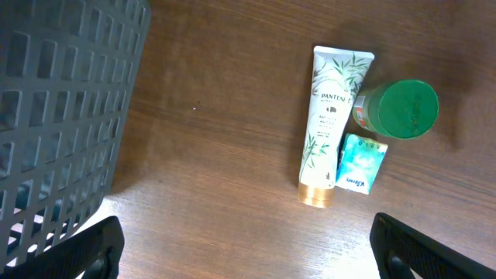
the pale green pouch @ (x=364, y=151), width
52 millimeters
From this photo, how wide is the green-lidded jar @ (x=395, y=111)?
60 millimeters
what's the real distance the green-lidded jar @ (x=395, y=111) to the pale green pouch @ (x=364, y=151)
77 millimeters
